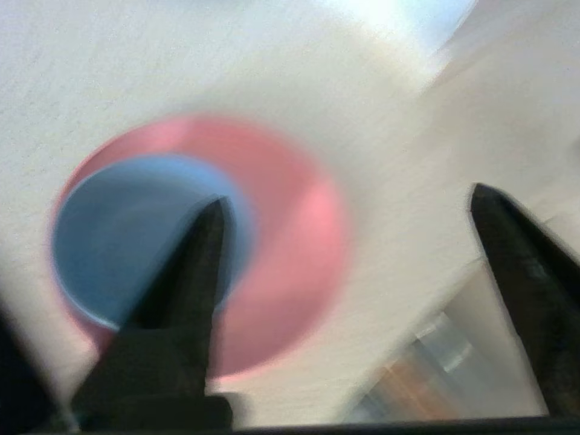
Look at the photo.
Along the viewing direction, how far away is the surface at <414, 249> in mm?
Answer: 316mm
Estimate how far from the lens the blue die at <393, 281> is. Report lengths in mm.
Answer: Not visible
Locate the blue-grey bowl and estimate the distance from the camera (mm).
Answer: <126, 236>, 285mm
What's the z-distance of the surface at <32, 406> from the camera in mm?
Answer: 234mm
